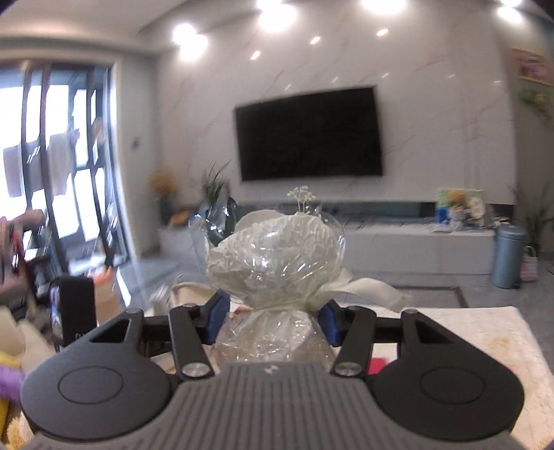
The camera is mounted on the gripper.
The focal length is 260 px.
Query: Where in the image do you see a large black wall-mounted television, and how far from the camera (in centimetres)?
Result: (308, 133), 185 centimeters
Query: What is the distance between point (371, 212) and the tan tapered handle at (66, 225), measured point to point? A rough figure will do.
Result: No tan tapered handle visible
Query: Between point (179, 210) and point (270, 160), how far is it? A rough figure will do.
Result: 117 centimeters
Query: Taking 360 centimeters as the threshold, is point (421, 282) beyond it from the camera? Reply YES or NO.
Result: NO
